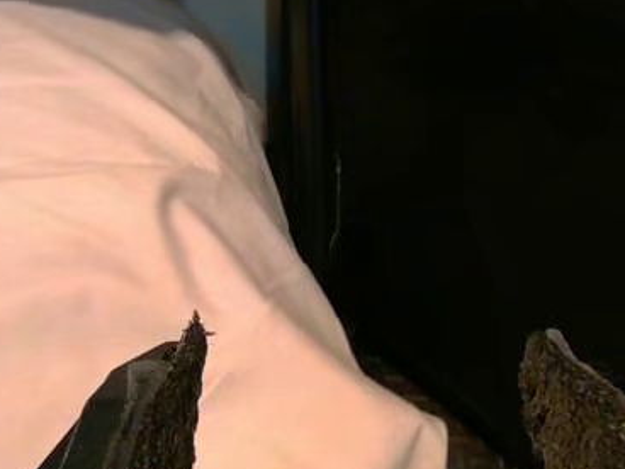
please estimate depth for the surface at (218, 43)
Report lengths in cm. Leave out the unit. 49.4
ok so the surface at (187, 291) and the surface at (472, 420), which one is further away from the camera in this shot surface at (472, 420)
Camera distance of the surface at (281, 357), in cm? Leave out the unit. 24.6
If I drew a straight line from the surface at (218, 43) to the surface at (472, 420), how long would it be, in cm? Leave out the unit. 55.4
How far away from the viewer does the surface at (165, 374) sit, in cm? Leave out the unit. 8.8
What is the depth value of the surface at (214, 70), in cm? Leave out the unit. 43.3
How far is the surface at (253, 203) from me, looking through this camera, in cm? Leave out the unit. 32.3
